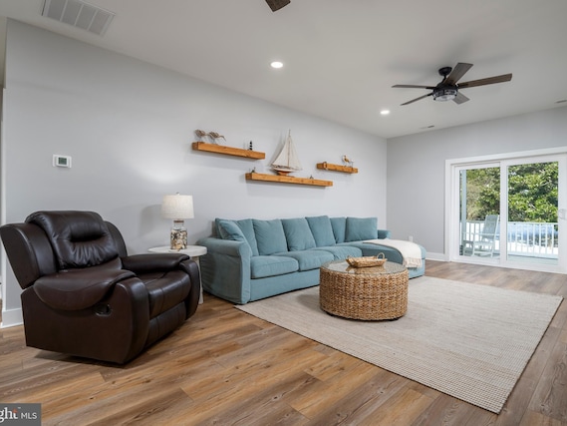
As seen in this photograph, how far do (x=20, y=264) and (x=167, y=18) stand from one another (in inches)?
88.8

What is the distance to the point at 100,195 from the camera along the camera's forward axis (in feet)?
10.5

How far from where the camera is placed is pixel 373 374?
6.33 feet

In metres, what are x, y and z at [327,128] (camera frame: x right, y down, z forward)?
(0.82, -1.57, 5.70)

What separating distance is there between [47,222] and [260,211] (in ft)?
8.88

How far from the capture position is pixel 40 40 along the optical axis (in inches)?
114

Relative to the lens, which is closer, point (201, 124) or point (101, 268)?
point (101, 268)

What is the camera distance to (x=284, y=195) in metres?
5.00

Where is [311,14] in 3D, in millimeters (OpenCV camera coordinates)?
(239, -1675, 2604)

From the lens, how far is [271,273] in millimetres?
3493

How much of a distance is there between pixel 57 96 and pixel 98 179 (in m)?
0.82

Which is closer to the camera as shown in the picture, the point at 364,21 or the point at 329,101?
the point at 364,21

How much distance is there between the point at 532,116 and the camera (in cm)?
511

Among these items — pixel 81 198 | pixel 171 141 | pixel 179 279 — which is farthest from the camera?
pixel 171 141

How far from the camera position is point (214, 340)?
96.0 inches

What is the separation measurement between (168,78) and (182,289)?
8.43 ft

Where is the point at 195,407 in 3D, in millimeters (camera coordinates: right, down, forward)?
(-453, 1008, 1615)

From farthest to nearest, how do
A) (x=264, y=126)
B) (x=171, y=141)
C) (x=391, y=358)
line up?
(x=264, y=126) > (x=171, y=141) > (x=391, y=358)

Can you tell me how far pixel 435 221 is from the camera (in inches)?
247

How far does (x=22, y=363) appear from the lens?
2099 mm

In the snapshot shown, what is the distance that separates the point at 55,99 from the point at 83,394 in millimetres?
2614

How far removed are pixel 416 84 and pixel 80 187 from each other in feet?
13.5

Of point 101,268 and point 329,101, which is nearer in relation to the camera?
point 101,268
